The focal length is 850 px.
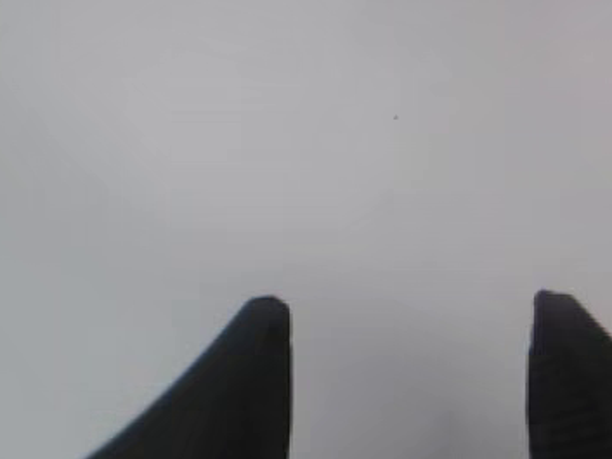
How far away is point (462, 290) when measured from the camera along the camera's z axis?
0.385 m

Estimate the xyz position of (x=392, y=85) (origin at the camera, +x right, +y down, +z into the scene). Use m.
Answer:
(0.039, -0.066, 0.385)

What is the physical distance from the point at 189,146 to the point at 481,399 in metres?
0.172

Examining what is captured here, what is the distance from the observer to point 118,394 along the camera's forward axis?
389mm

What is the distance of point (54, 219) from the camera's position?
1.279 ft

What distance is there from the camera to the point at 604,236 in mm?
383

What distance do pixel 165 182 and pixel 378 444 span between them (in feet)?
0.488

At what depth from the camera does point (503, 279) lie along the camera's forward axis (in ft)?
1.261

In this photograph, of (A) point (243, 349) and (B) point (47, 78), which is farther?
(B) point (47, 78)

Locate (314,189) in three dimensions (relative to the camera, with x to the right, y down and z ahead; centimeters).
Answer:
(0.4, -1.8, 38.7)

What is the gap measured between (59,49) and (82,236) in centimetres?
8.4

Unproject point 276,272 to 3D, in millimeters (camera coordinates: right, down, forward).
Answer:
(-13, 19, 387)

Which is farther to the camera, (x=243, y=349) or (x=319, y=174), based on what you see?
(x=319, y=174)

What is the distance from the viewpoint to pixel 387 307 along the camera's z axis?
386 mm

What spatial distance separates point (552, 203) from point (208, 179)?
0.513ft

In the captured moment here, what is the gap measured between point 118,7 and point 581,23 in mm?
213

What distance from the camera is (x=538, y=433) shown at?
0.371 ft

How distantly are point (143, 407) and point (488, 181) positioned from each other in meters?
0.181

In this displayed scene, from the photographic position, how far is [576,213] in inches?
15.08

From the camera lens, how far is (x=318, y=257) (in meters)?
0.387
